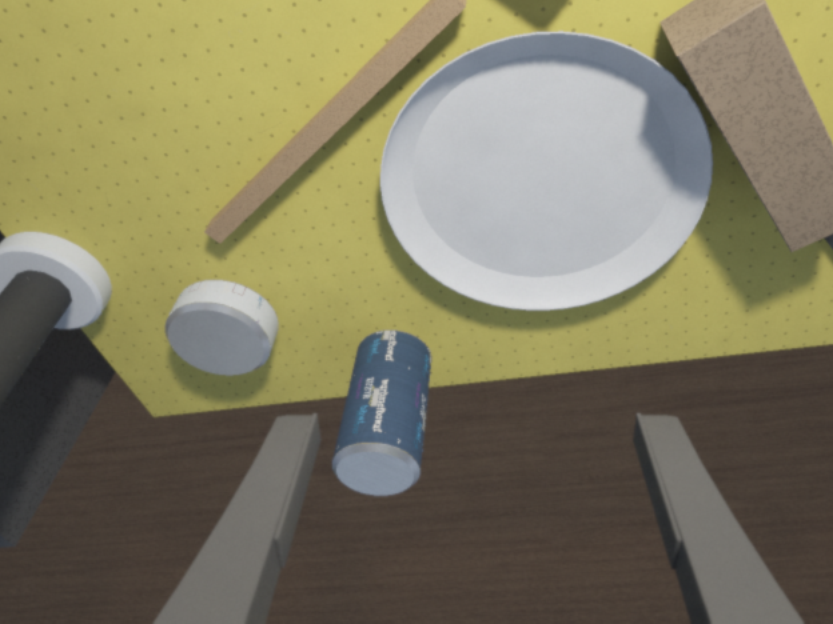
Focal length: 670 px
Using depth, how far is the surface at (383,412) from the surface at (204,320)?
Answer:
0.160 m
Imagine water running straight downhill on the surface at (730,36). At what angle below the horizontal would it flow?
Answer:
0°
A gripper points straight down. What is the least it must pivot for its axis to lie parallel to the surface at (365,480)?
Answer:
90°
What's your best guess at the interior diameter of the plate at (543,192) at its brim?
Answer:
0.218 m
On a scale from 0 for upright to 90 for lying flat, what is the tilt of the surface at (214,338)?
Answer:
90°
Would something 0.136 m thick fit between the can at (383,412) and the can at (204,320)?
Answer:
nope
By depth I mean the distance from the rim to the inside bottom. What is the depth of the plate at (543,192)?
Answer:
0.016 m
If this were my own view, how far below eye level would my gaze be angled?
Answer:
45°
